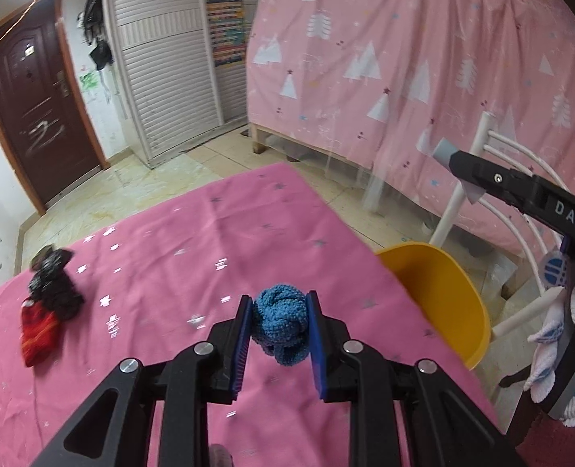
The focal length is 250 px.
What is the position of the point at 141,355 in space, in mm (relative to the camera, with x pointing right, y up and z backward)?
(-113, -95, -152)

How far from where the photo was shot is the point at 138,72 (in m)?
1.23

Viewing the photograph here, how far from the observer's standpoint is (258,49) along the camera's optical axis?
122.8 cm

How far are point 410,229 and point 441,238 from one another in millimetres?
774

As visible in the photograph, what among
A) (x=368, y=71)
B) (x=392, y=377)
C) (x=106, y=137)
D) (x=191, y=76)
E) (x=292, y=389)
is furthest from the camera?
(x=106, y=137)

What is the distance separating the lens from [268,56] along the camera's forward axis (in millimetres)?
1215

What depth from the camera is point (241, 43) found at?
1.70 meters

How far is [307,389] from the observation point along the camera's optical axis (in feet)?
0.45

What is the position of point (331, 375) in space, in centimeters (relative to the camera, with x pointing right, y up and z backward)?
(1.4, -4.5, -6.9)

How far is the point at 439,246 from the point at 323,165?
1031 mm

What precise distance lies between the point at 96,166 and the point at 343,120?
223.7 centimetres

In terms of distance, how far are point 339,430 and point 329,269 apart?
13.0 centimetres

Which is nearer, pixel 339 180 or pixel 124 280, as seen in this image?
pixel 124 280

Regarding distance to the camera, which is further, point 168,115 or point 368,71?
point 168,115

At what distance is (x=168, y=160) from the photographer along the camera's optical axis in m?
1.83

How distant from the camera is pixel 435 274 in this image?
1.226 feet

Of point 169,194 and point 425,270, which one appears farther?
point 169,194

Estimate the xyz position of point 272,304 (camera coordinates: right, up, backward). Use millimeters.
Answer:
(-7, -33, -111)

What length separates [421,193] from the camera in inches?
40.74

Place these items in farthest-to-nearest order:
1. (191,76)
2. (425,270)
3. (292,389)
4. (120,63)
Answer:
(191,76)
(120,63)
(425,270)
(292,389)

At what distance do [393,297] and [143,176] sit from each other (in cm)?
202.5

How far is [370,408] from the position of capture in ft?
0.17

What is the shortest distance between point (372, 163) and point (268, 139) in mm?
836
